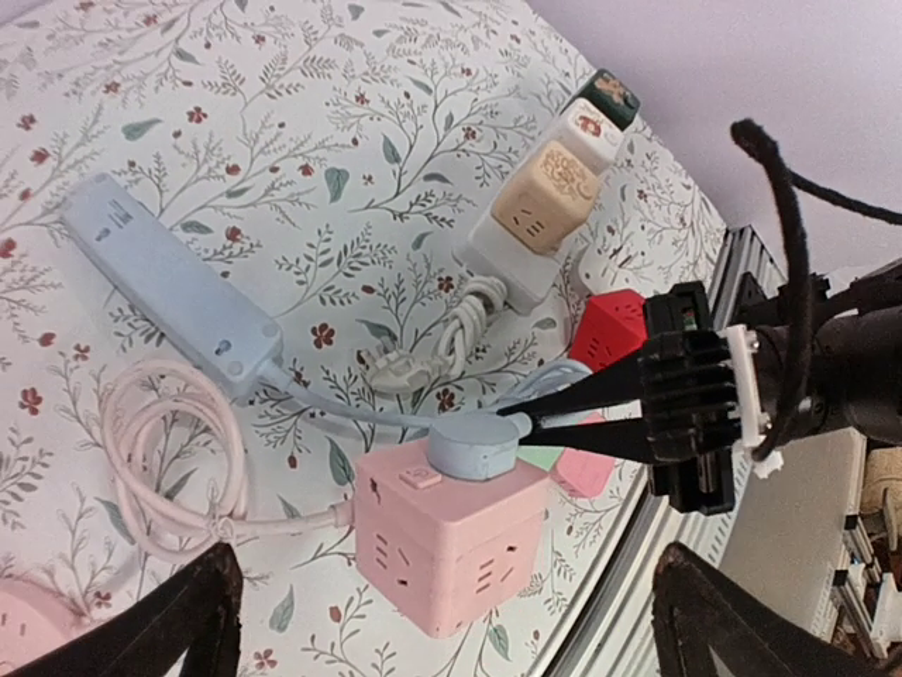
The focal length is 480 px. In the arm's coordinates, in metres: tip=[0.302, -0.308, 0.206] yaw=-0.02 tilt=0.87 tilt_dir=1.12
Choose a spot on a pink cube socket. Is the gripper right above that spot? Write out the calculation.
Pink cube socket: at (446, 543)
Where the gripper would land: (296, 518)
Gap right in the picture ~ 0.026 m
Gap up in the picture ~ 0.003 m
Picture right, in the arm's axes = (cos(yaw), sin(yaw)) = (cos(-0.02), sin(-0.02)) = (1.000, -0.020)
Picture up, in the arm's axes = (-sin(yaw), cos(yaw)) = (0.020, 1.000)
Move = gap right * picture right + gap up * picture up = 0.026 * (1.000, -0.020) + 0.003 * (0.020, 1.000) = (0.026, 0.002) m
New position = tip + move = (0.302, -0.308) + (0.026, 0.002) = (0.328, -0.306) m
Distance to move = sqrt(0.026**2 + 0.002**2) = 0.026 m
Lined up (within 0.02 m)? 0.026 >= 0.02, so no
